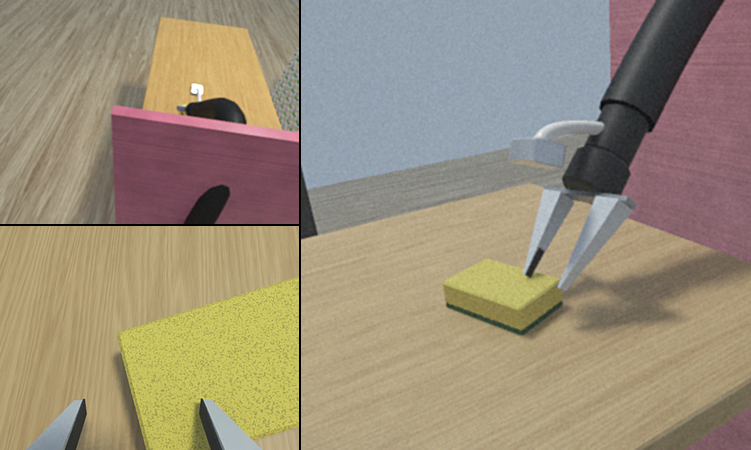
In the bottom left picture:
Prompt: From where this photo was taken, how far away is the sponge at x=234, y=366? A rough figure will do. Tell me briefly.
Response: It's roughly 0.12 m from the lens.

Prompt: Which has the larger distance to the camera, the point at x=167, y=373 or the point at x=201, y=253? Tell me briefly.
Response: The point at x=201, y=253.

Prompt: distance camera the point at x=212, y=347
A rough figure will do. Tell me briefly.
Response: The camera is 0.13 m from the point at x=212, y=347.

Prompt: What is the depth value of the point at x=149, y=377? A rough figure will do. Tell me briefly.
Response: Estimated at 0.12 m.

